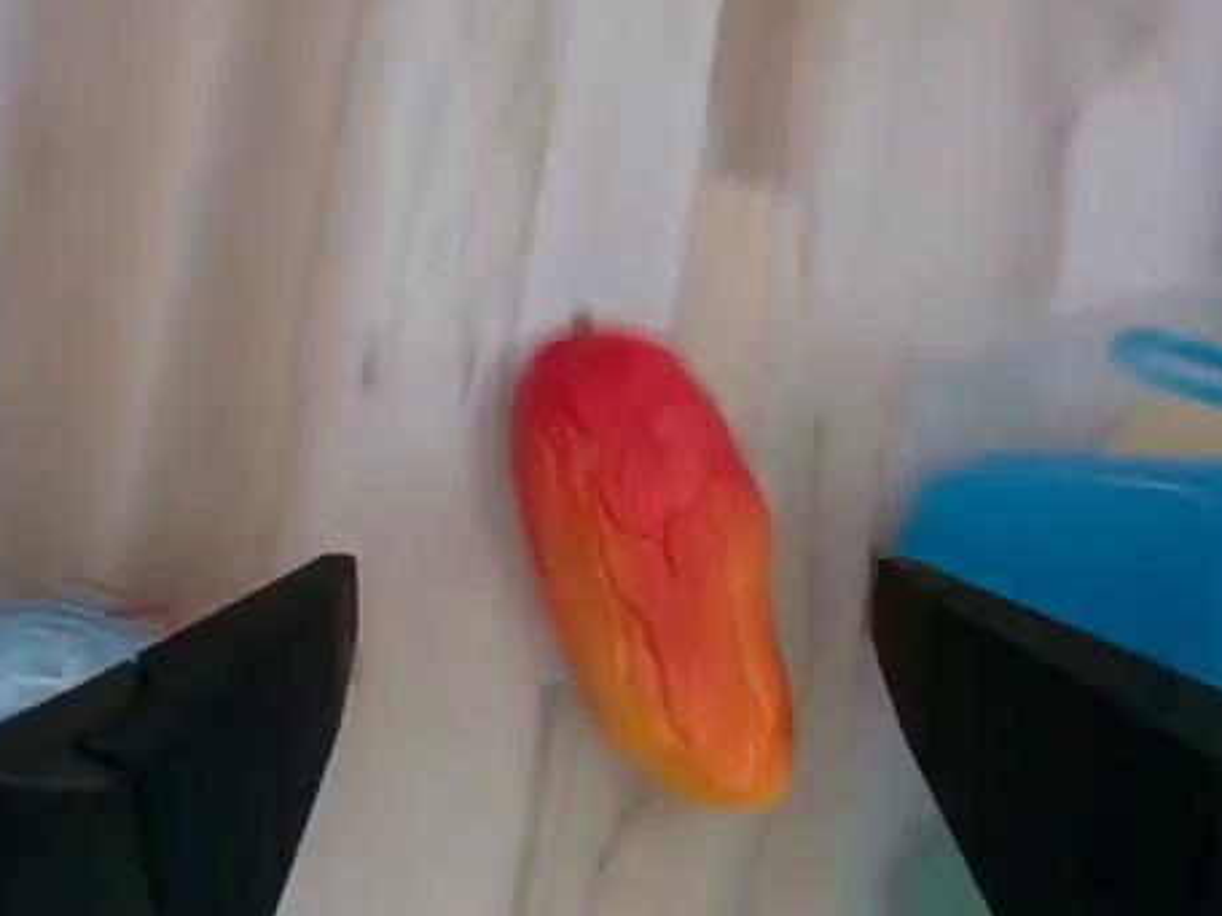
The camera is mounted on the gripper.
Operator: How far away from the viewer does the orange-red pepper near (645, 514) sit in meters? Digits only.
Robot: 0.191
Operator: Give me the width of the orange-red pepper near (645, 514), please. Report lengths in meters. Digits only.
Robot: 0.054
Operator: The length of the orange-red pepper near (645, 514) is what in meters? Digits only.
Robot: 0.116
